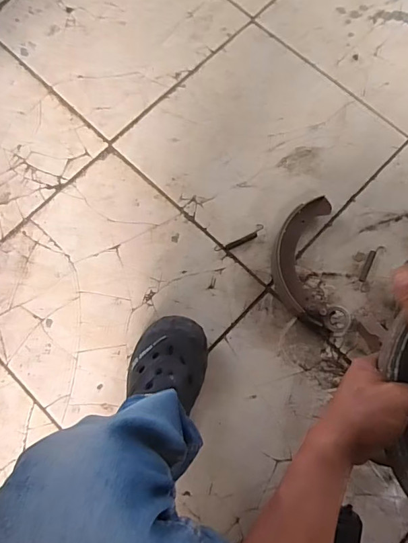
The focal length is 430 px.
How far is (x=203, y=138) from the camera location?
818mm

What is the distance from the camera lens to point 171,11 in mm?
894

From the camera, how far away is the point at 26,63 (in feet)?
2.832

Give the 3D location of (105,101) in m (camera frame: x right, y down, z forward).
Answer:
(-0.193, -0.334, 0.844)

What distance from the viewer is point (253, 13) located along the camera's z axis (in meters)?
0.889

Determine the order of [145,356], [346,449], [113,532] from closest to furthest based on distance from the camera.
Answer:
[113,532] → [346,449] → [145,356]

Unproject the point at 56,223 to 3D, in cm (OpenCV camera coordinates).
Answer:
(-26.5, -8.6, 77.1)

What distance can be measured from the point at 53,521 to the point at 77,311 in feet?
1.746

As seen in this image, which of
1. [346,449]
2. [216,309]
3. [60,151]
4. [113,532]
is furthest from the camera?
[60,151]

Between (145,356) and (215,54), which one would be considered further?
(215,54)

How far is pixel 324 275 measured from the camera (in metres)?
0.746

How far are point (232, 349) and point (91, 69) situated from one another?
61.5 cm

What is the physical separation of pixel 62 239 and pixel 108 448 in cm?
54.7

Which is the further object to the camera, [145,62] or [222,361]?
[145,62]

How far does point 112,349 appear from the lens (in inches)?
28.00

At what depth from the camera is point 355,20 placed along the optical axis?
0.885m

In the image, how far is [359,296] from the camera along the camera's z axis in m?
0.733

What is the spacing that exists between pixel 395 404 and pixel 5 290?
64.9cm

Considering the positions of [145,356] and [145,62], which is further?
[145,62]

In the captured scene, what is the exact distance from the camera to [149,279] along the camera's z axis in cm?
74.7

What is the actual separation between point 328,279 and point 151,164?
385mm

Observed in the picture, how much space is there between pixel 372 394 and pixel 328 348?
348 millimetres

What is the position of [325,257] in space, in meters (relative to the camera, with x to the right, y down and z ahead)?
(0.214, -0.024, 0.753)
